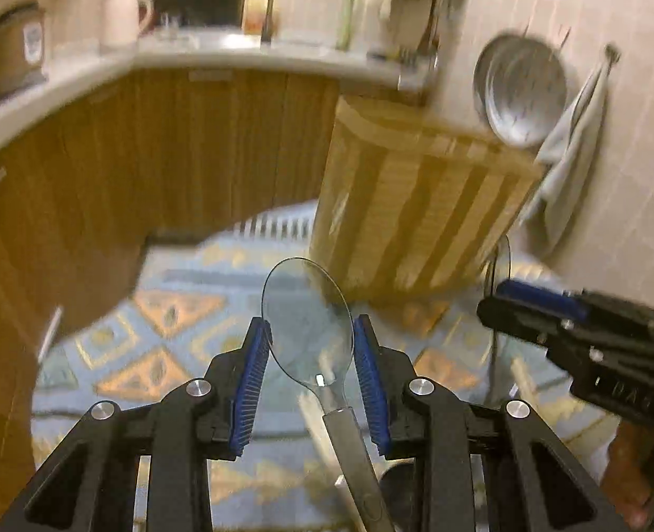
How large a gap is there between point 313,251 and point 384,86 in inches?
37.21

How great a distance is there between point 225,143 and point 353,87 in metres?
0.49

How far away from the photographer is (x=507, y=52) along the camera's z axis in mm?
571

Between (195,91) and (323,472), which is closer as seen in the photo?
(323,472)

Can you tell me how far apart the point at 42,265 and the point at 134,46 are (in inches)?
34.90

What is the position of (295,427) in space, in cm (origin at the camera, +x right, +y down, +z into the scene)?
(-2.0, 10.6, 19.3)

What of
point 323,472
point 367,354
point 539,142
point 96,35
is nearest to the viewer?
point 367,354

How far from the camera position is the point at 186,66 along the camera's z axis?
81.4cm

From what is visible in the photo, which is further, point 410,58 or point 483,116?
point 410,58

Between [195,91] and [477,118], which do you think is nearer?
[477,118]

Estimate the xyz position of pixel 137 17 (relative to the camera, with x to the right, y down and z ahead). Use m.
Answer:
(-0.679, -0.890, 0.757)

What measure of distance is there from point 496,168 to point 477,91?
75.2cm

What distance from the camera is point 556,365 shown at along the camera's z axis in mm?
113

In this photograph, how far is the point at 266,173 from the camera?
3.814 ft

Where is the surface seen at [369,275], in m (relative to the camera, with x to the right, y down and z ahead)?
(0.035, 0.008, 0.264)

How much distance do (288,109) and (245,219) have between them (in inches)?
19.18

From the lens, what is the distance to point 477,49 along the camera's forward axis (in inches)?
28.82

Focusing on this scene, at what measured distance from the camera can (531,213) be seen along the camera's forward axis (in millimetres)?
552

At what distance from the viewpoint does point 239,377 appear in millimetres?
91

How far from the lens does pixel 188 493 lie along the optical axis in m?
0.05

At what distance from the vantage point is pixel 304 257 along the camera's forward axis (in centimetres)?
31.4

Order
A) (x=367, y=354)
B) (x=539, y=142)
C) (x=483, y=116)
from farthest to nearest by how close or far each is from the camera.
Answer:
(x=483, y=116)
(x=539, y=142)
(x=367, y=354)

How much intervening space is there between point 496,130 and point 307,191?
2.549 ft
